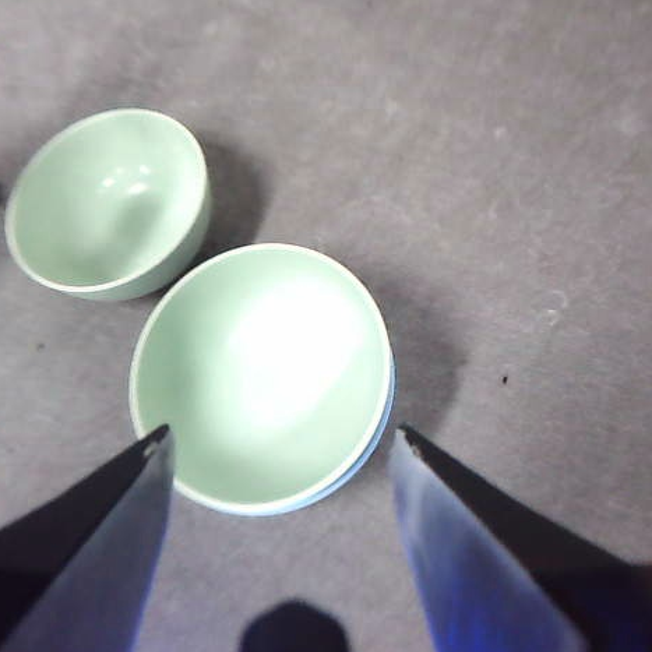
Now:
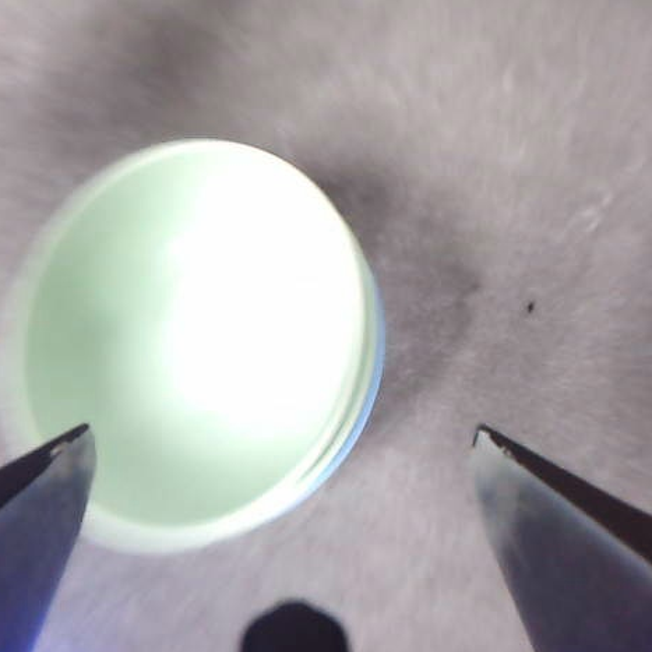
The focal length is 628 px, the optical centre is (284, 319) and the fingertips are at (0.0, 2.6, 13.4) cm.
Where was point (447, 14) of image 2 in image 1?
[448, 159]
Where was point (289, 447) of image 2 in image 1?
[316, 466]
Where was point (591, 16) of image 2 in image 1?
[557, 167]
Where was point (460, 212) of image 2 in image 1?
[453, 305]
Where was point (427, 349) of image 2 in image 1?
[425, 407]
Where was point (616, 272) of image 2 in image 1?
[570, 357]
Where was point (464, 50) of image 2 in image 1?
[460, 187]
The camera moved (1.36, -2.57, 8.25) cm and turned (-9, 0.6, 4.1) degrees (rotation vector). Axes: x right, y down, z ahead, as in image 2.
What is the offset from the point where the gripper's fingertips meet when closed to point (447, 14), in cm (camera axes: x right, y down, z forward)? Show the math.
Match in image 1: (448, 159)
Lens distortion: small
Corrected for the turn = (448, 159) rotated by (9, -0.6, -4.1) degrees = (434, 37)
Disparity in y = 37 - 14 = 23 px
Pixels from centre = 37 - 319 = -282 px
Depth = (focal length * move down - pixels from centre * move ahead) / disparity = (628 * (-2.57) - (-282) * 8.25) / 23 = (-1613.96 - (-2326.5)) / 23 = 712.54 / 23 = 31.0 cm
Right of the camera ≈ 7.9 cm
Down from the camera ≈ -15.0 cm
Offset = (right, down, depth) - fingertips = (7.9, -15.0, 31.0) - (0.0, 2.6, 13.4) = (7.9, -17.6, 17.6) cm
Between the fingers? no
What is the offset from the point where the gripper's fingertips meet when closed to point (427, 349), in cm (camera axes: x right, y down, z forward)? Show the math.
Match in image 1: (425, 407)
Lens distortion: small
Corrected for the turn = (425, 407) rotated by (9, -0.6, -4.1) degrees = (419, 298)
Disparity in y = 298 - 349 = -51 px
Pixels from centre = 298 - 319 = -21 px
Depth = (focal length * move down - pixels from centre * move ahead) / disparity = (628 * (-2.57) - (-21) * 8.25) / (-51) = (-1613.96 - (-173.25)) / (-51) = -1440.71 / (-51) = 28.2 cm
Right of the camera = (x - centre x) * depth / focal length = (427 - 284) * 28.2 / 628 = 6.4 cm
Down from the camera = (y - centre y) * depth / focal length = (349 - 319) * 28.2 / 628 = 1.3 cm
Offset = (right, down, depth) - fingertips = (6.4, 1.3, 28.2) - (0.0, 2.6, 13.4) = (6.4, -1.3, 14.8) cm
Between the fingers? no
